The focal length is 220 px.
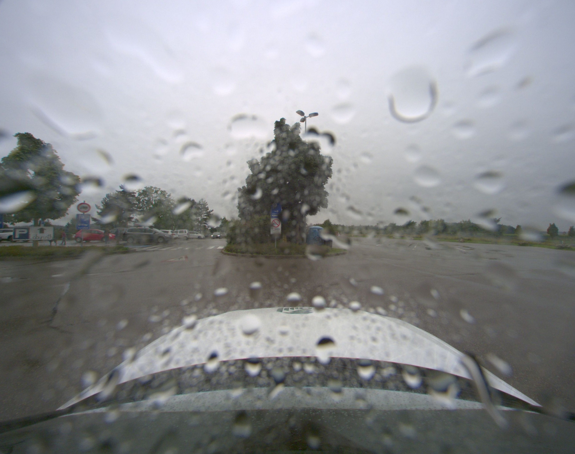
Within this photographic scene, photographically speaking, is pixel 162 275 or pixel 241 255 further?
pixel 241 255

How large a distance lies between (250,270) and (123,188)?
6228 centimetres

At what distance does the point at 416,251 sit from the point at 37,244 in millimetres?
23613

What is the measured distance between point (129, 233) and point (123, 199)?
4057cm

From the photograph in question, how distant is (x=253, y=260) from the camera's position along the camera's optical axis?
10.2 metres

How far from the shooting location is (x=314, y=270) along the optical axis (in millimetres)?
7642

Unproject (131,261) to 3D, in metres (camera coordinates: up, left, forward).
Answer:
(-1.61, 7.24, 9.72)

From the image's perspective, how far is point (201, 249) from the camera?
1526 cm

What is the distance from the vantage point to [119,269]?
8055 mm

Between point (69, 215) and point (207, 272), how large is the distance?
1117 centimetres

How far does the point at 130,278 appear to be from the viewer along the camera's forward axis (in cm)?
661

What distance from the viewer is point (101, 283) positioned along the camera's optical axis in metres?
5.77

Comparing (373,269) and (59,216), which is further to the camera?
(59,216)

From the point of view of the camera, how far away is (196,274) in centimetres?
699

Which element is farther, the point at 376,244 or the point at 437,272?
the point at 376,244

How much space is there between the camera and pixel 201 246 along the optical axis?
18632mm

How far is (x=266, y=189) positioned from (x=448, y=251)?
14033 millimetres

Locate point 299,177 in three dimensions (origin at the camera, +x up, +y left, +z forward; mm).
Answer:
(2506, -408, 11228)

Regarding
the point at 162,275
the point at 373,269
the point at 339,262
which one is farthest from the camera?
the point at 339,262

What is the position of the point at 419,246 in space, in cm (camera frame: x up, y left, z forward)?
(-211, -1331, 2240)

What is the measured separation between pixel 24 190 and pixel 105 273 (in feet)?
27.6

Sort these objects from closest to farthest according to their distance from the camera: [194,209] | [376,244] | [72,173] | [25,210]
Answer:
[25,210] → [72,173] → [376,244] → [194,209]

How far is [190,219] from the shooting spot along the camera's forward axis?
57.4 metres
